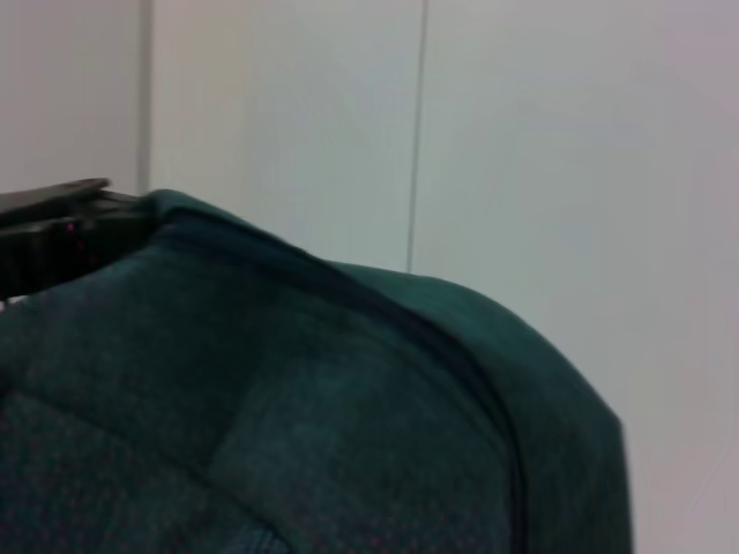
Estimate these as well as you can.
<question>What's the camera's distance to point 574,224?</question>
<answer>0.478 metres</answer>
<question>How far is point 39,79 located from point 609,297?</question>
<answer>0.996 metres</answer>
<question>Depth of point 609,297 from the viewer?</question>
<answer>0.459 metres</answer>
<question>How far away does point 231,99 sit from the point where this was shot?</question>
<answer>0.902 metres</answer>
